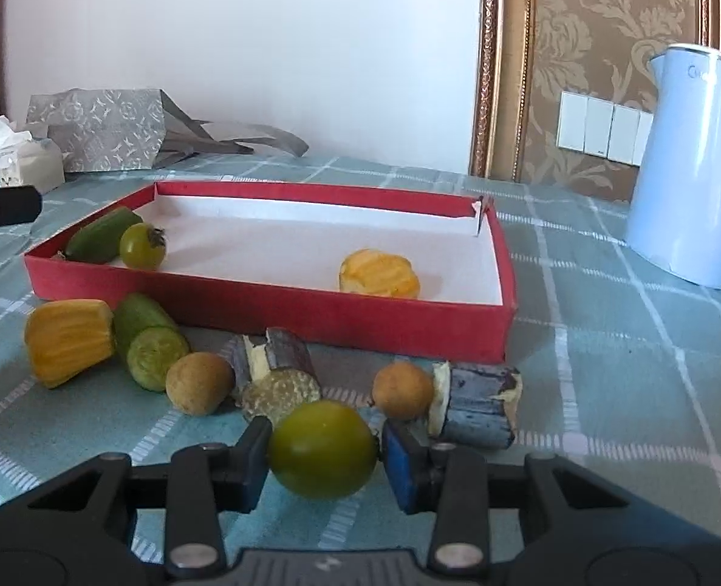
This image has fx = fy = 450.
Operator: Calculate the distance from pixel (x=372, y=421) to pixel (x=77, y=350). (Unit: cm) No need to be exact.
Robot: roughly 15 centimetres
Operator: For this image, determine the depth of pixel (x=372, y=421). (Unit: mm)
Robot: I'd say 195 millimetres.
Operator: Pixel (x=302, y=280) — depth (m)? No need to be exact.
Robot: I'd say 0.30 metres.
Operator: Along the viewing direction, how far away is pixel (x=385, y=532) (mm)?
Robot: Depth: 144 millimetres.
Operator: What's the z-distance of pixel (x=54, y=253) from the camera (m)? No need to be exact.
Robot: It's about 0.28 metres away.
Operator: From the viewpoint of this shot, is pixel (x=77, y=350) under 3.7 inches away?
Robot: No.
